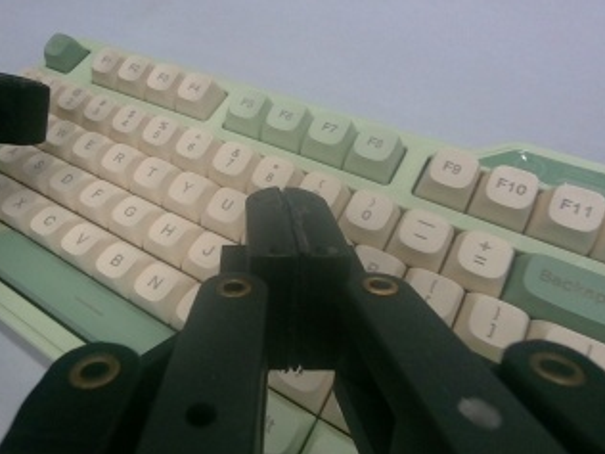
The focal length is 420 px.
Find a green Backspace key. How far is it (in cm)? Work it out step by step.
Pixel: (588, 292)
Edges: (574, 327), (594, 272)
Apparent size = √((594 − 574)² + (327 − 272)²) = 59 px
True size ≈ 1.7 cm
Depth = focal length × true size ÷ apparent size = 420 × 1.7 ÷ 59 = 12.1 cm
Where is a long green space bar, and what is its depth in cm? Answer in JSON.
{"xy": [73, 288], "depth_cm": 14.7}
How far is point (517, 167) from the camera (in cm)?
14.8
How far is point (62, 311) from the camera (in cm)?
14.3
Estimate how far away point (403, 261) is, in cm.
13.7
